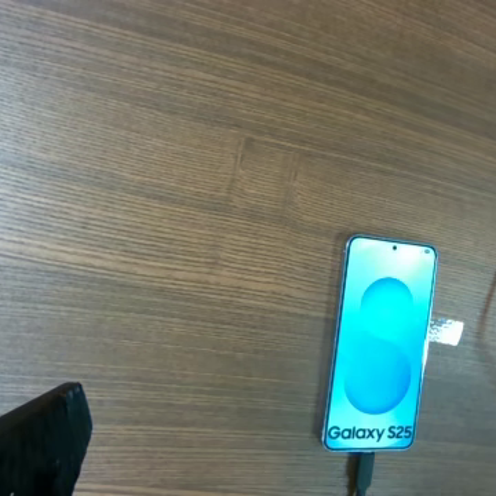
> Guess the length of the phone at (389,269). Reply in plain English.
Somewhere around 14.7 cm.
